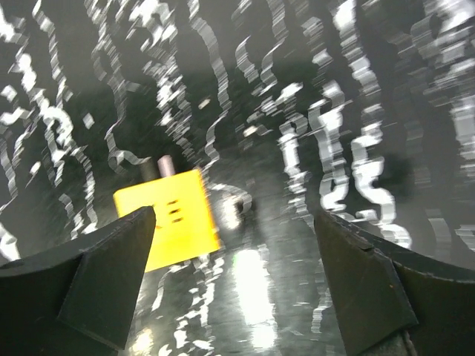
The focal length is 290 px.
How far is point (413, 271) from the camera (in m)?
0.072
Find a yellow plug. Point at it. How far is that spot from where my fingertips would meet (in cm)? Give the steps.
Where the fingertips would meet: at (234, 218), depth ~ 14.9 cm
Yellow plug: at (185, 235), depth ~ 19.8 cm
Ahead = object depth - fingertip depth = 19.8 - 14.9 = 4.9 cm
Right of the fingertips ~ -3.4 cm
Down from the fingertips ~ 1.8 cm
Total distance = sqrt(ahead**2 + right**2 + down**2) = sqrt(4.9**2 + (-3.4)**2 + 1.8**2) = 6.2 cm
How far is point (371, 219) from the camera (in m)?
0.278
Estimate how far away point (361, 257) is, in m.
0.095
